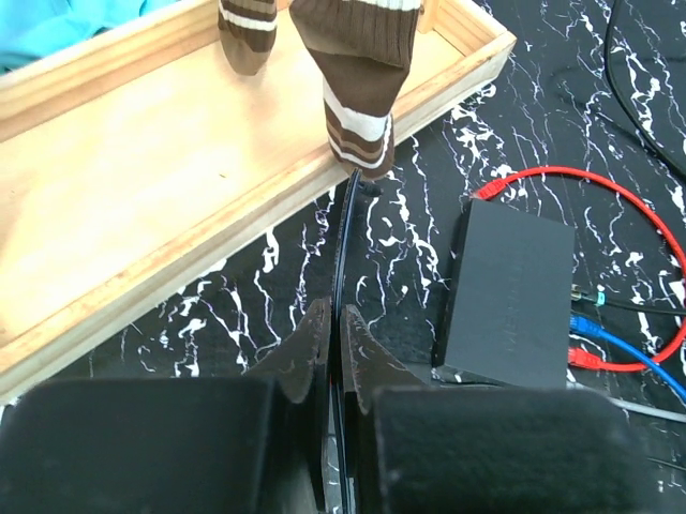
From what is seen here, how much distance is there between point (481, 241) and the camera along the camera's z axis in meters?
0.369

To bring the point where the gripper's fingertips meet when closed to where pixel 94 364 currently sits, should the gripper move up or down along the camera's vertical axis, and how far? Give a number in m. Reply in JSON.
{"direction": "down", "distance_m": 0.062}

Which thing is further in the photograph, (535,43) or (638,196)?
(535,43)

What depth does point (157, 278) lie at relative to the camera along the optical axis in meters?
0.312

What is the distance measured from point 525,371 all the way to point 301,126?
0.999ft

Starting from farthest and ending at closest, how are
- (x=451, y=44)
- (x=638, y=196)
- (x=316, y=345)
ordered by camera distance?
1. (x=451, y=44)
2. (x=638, y=196)
3. (x=316, y=345)

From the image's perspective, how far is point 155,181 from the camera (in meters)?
0.383

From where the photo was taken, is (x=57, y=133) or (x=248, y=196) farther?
(x=57, y=133)

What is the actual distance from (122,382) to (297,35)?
510 mm

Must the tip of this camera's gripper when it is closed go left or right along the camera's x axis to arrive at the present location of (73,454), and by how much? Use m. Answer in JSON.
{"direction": "left", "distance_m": 0.018}

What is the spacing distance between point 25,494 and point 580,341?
1.357 feet

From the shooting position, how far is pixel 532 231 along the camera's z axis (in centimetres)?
37.7

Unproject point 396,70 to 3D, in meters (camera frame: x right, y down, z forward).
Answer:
(0.028, -0.105, 0.229)

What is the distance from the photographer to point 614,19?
53.8cm

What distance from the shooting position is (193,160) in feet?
1.296

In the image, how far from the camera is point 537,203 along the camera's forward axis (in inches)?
16.49

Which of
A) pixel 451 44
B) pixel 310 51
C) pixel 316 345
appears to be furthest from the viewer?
pixel 451 44

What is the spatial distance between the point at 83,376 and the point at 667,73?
707 mm

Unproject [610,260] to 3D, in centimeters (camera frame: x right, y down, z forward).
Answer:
(25.8, 0.0, 40.2)

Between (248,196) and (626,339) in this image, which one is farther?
(626,339)

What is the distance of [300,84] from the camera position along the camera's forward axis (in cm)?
44.2

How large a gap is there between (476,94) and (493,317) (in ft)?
0.874

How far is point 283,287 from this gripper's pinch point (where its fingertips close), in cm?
21.7

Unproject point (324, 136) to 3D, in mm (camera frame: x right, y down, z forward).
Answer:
(-20, -125, 420)

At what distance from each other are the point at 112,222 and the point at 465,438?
15.55 inches

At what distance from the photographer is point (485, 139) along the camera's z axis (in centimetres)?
44.3

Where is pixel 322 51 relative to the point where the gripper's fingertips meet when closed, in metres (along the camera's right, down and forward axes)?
(-0.011, -0.142, 0.094)
